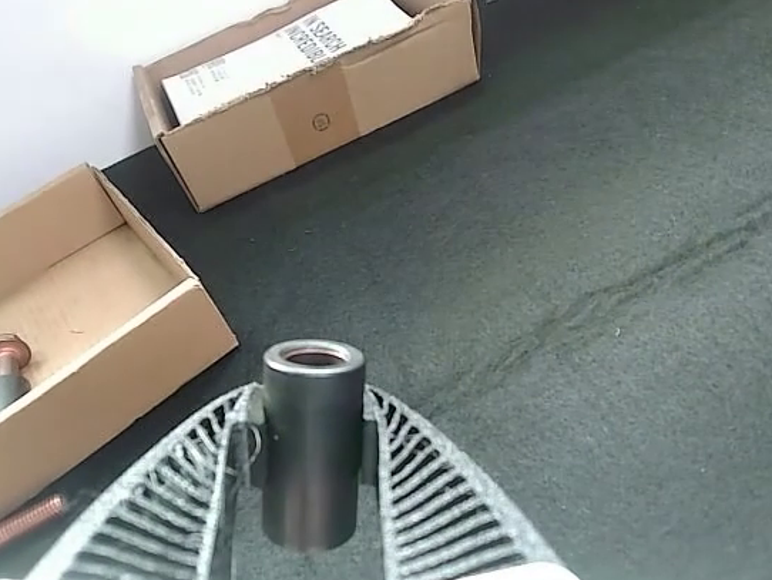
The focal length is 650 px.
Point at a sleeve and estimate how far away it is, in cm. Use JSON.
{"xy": [312, 455], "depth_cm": 12.0}
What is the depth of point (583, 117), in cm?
33.0
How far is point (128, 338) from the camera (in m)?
0.25
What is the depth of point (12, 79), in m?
0.40
